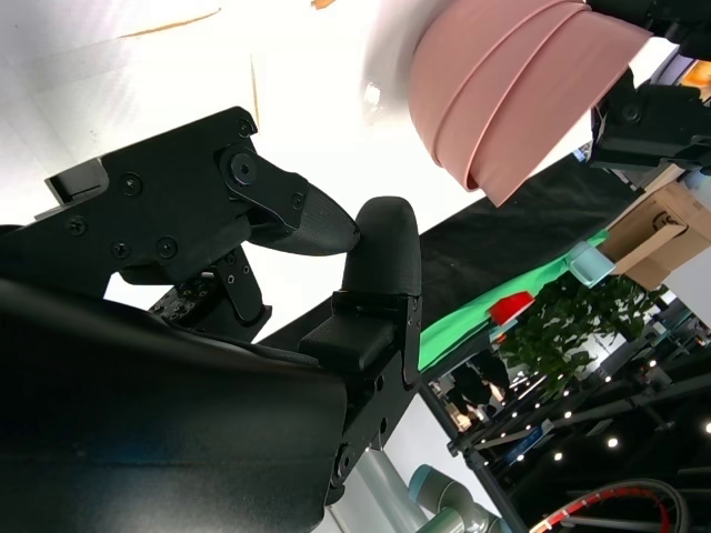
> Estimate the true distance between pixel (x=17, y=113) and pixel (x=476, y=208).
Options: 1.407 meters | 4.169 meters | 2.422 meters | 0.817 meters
0.817 meters
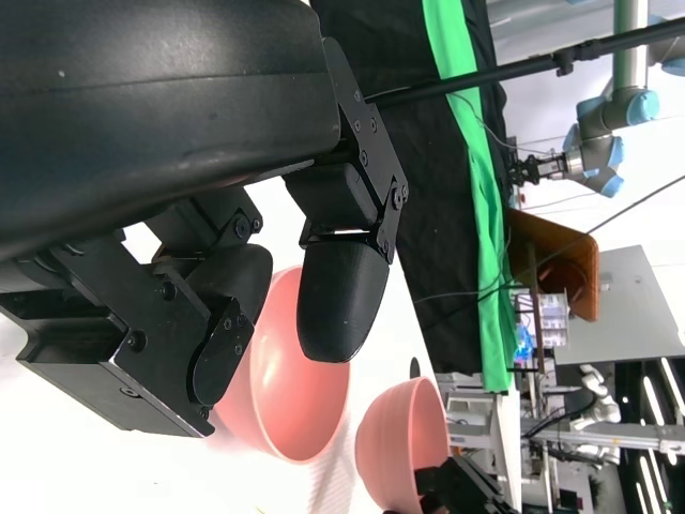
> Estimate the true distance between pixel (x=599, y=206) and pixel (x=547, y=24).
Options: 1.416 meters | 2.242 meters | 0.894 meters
0.894 meters
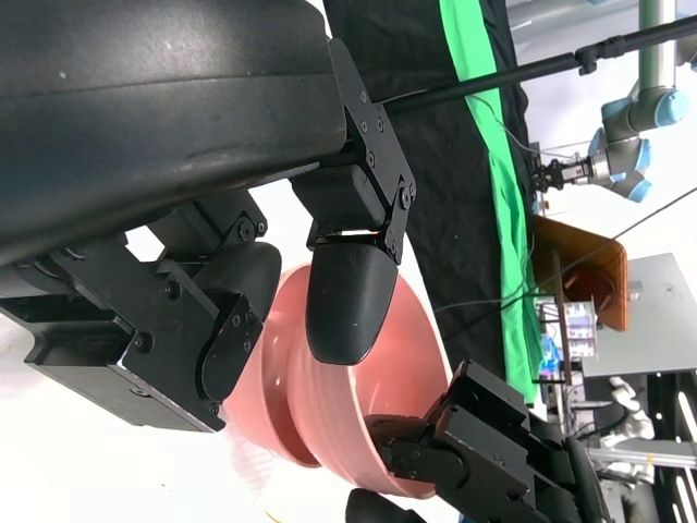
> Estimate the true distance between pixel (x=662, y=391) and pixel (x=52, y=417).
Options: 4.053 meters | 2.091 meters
4.053 meters
